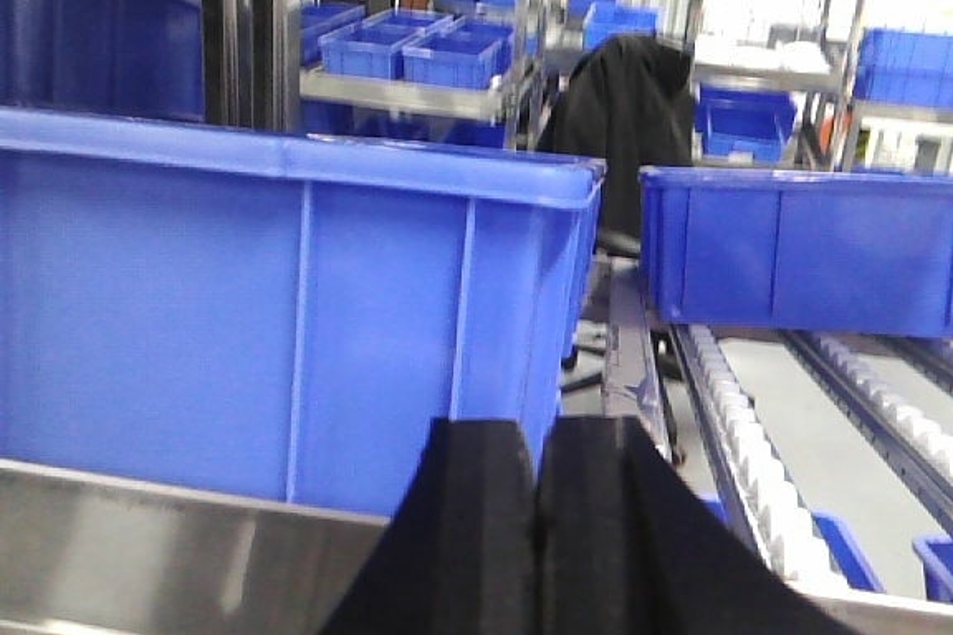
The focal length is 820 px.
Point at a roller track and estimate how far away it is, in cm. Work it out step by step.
Pixel: (751, 452)
Endpoints: (716, 482), (775, 451)
Span in the image = sqrt((775 - 716)^2 + (482 - 451)^2) = 67 px
Actual span ≈ 4.4 cm
Depth = focal length * actual span / span in the image = 820 * 4.4 / 67 = 53.9 cm
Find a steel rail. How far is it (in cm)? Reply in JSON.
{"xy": [149, 576], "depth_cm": 35.5}
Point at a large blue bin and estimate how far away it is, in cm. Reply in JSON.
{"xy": [283, 311], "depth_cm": 33.6}
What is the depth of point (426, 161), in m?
0.308
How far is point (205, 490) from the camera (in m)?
0.358
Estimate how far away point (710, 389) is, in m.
0.697
